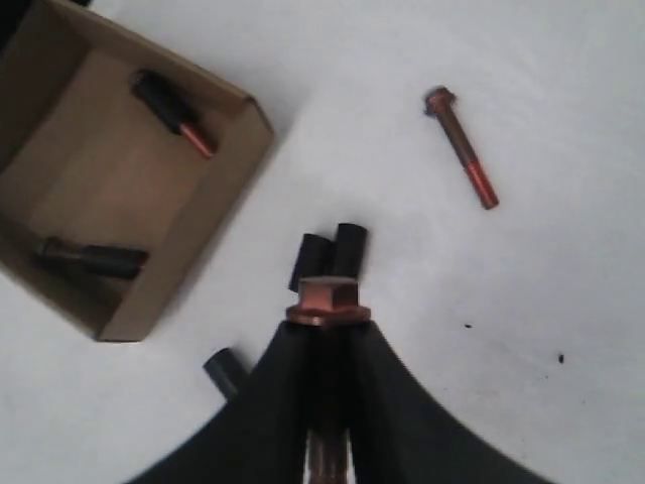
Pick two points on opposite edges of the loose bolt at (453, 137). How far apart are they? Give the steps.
True size: about 7.9 cm
Endpoints: (433, 89), (482, 205)
Size in pixels = sqrt((482 - 433)^2 + (205 - 89)^2) = 126 px
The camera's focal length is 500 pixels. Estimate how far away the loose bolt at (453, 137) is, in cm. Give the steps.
Depth = focal length * true size / size in pixels = 500 * 7.9 / 126 = 31.3 cm
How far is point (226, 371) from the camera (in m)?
0.282
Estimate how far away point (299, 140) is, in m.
0.323
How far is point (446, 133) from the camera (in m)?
0.304
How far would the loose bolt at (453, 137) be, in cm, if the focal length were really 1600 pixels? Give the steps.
Depth = focal length * true size / size in pixels = 1600 * 7.9 / 126 = 100.3 cm
